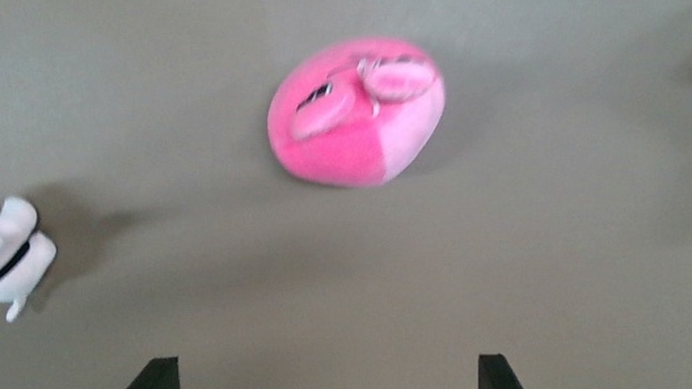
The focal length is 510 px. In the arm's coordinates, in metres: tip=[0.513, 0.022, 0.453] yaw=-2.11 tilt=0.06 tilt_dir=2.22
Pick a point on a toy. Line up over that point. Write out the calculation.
Toy: at (355, 111)
Where the gripper would land: (356, 178)
Gap right in the picture ≈ 0.001 m
Gap up in the picture ≈ 0.069 m
Picture right, in the arm's axes = (cos(yaw), sin(yaw)) = (cos(-2.11), sin(-2.11)) = (-0.513, -0.858)
Picture up, in the arm's axes = (-sin(yaw), cos(yaw)) = (0.858, -0.513)
Move = gap right × picture right + gap up × picture up = 0.001 × (-0.513, -0.858) + 0.069 × (0.858, -0.513) = (0.059, -0.036) m
Goal = tip + move = (0.513, 0.022) + (0.059, -0.036) = (0.572, -0.014) m
Length of the move = √(0.059² + (-0.036)²) = 0.069 m
Already lined up (within 0.02 m)? 0.069 ≥ 0.02, so no
